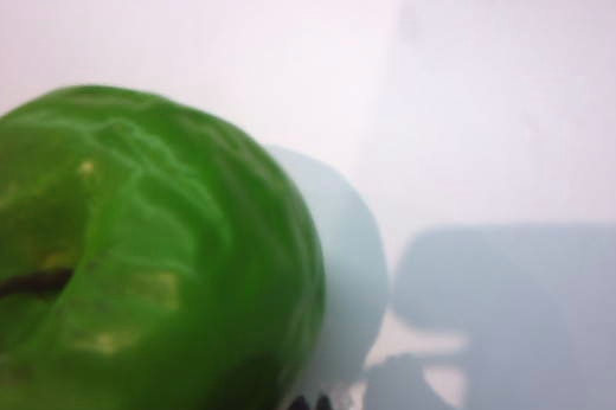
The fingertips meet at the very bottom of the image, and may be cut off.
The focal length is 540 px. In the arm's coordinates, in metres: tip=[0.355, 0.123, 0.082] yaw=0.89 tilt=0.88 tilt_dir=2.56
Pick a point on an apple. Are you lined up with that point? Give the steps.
Apple: at (152, 302)
Spot straight below the gripper: (352, 398)
Error right in the picture: about -0.020 m
Error up in the picture: about 0.015 m
Picture right, in the arm's axes = (cos(yaw), sin(yaw)) = (cos(0.89), sin(0.89)) = (0.629, 0.777)
Picture up, in the arm's axes = (-sin(yaw), cos(yaw)) = (-0.777, 0.629)
Move = error right * picture right + error up * picture up = -0.020 * (0.629, 0.777) + 0.015 * (-0.777, 0.629) = (-0.024, -0.006) m
Target = tip + move = (0.355, 0.123) + (-0.024, -0.006) = (0.331, 0.117) m
Length of the move = sqrt((-0.024)^2 + (-0.006)^2) = 0.025 m
Lined up (within 0.02 m)? 0.025 >= 0.02, so no
